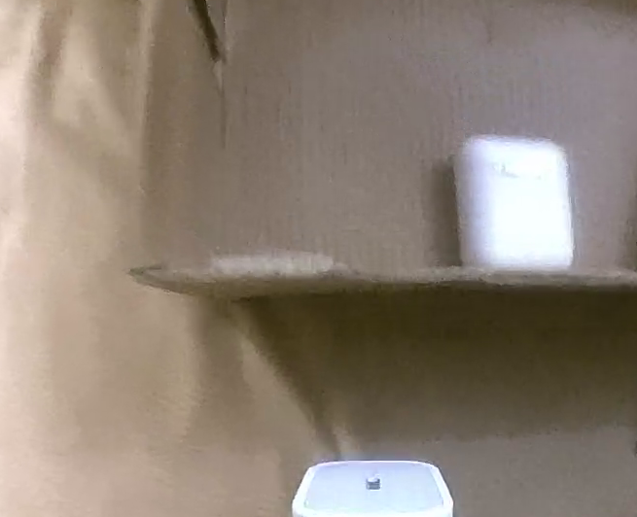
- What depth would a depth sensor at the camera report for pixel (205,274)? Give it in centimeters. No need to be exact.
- about 12 cm
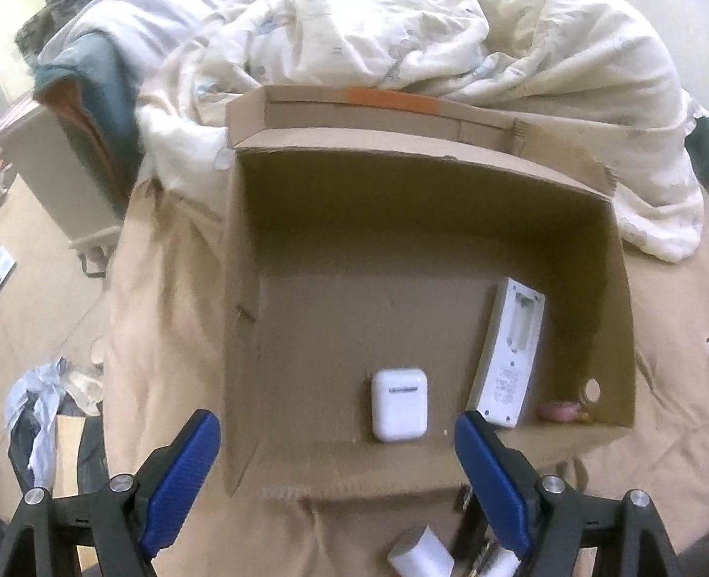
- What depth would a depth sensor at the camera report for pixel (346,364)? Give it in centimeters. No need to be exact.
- about 26 cm
